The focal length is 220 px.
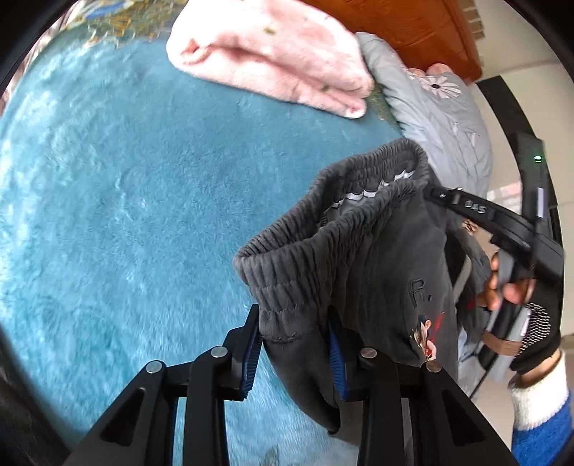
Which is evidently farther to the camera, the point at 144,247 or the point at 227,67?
the point at 227,67

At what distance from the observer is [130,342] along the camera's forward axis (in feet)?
0.338

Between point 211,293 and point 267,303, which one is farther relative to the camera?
point 211,293

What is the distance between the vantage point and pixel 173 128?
0.461ft

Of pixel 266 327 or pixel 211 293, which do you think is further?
pixel 211 293

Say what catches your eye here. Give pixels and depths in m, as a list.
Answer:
- teal plush blanket (125, 186): 0.116 m

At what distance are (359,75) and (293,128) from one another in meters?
0.166

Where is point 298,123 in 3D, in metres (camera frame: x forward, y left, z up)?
(0.236, -0.011, 0.154)

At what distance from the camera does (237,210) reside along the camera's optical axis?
168 mm

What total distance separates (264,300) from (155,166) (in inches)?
4.96

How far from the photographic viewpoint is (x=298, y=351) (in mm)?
100

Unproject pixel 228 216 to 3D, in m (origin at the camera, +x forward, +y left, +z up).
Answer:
(0.162, 0.046, 0.026)

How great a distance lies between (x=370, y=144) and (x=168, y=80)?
336mm

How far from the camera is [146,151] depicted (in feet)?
0.414

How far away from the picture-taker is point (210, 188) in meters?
0.157

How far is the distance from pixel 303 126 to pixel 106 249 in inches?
9.61

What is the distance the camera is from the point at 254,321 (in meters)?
0.097

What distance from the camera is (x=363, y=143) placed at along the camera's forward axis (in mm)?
329
